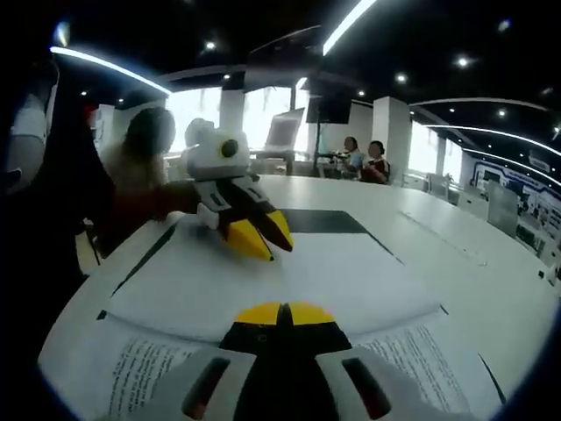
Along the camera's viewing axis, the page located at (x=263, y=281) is 16.5 centimeters out.
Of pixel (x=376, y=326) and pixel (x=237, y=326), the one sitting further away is pixel (x=376, y=326).
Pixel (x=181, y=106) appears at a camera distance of 353.6 centimeters.
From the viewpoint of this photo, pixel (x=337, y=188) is 63.9 centimeters away.
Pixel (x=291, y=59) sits 69.1 centimeters from the camera.
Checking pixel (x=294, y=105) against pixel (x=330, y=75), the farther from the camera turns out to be pixel (x=330, y=75).
